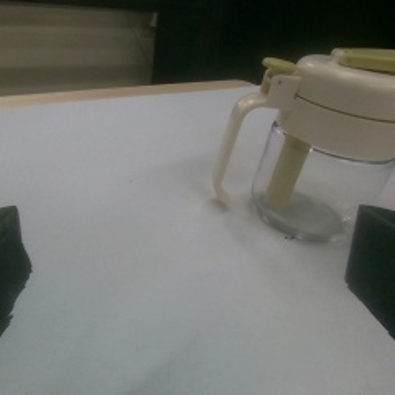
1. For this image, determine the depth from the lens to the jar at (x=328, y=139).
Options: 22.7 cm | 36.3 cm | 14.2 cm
22.7 cm
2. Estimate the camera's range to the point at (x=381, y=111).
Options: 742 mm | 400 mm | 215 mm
215 mm
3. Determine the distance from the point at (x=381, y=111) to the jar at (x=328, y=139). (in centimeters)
3.0 cm
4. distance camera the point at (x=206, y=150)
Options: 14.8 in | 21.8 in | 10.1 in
14.8 in
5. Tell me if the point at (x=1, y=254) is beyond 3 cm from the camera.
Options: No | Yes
Yes
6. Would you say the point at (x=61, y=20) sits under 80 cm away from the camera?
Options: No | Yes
No
